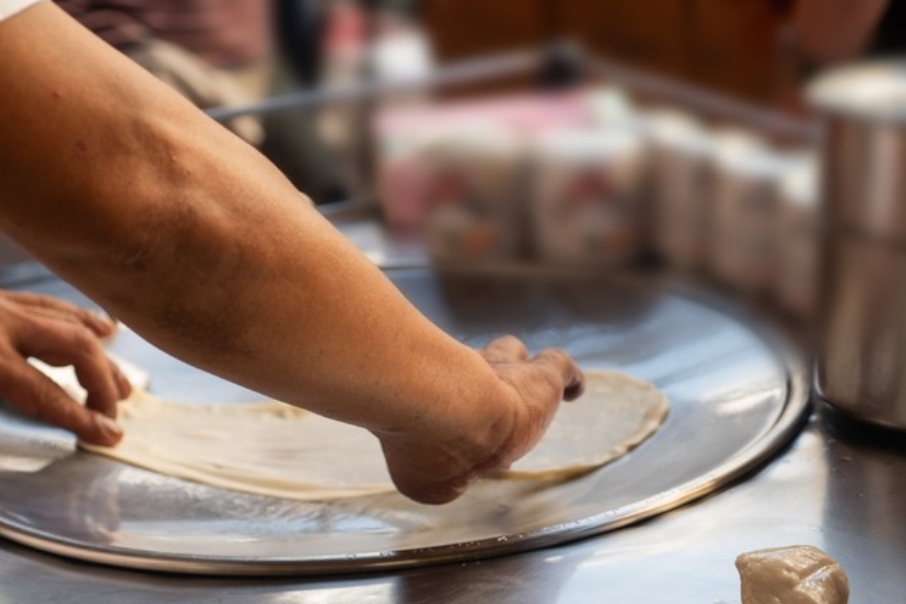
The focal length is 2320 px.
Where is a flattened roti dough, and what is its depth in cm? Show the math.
Pixel: (355, 452)
Endpoints: (88, 447), (657, 426)
Size in the image = sqrt((657 - 88)^2 + (447 - 426)^2) = 569 px
Physical size ≈ 30.4 cm
Depth = focal length * physical size / size in the image = 2320 * 30.4 / 569 = 124.0 cm
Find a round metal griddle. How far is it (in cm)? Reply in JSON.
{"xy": [391, 532], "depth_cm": 112.3}
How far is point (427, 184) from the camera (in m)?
1.610
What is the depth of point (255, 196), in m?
0.939
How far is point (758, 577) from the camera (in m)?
0.991
